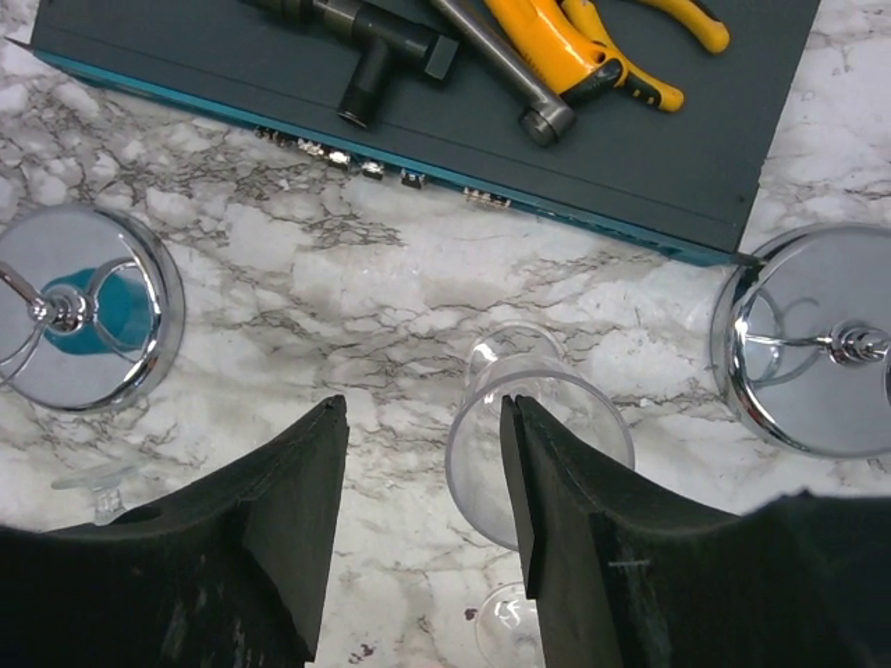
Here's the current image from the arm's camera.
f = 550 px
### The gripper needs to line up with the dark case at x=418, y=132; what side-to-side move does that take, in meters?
Left 0.011 m

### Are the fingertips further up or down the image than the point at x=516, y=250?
Down

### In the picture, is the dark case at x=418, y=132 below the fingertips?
No

